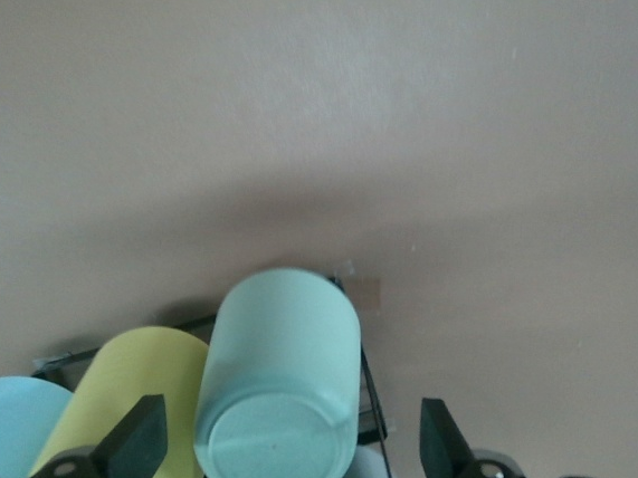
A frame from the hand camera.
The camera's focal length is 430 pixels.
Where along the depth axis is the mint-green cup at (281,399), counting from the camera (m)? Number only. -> 0.153
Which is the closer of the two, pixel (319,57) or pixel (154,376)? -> pixel (154,376)
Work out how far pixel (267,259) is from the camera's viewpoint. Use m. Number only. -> 0.300
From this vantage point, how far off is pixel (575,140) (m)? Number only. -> 0.289
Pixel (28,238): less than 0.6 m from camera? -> yes
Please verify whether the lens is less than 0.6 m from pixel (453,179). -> yes
